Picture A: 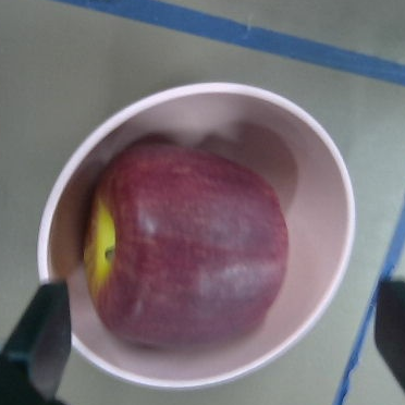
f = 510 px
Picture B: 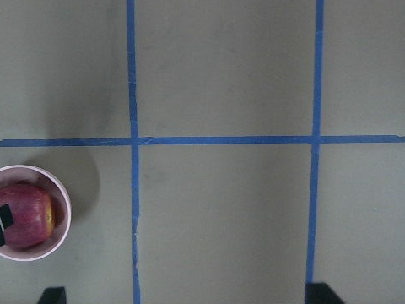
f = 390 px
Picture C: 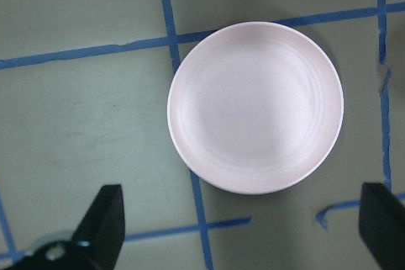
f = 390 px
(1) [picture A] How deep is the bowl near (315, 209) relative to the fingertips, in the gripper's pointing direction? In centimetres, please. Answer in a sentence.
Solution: It's 6.5 centimetres.
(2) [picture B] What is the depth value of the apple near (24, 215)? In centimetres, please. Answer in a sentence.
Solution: I'd estimate 46.5 centimetres.
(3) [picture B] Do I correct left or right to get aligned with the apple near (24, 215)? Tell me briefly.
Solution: Left.
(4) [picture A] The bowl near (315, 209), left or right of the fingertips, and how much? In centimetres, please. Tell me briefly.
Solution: For the bowl near (315, 209): 4.4 centimetres right.
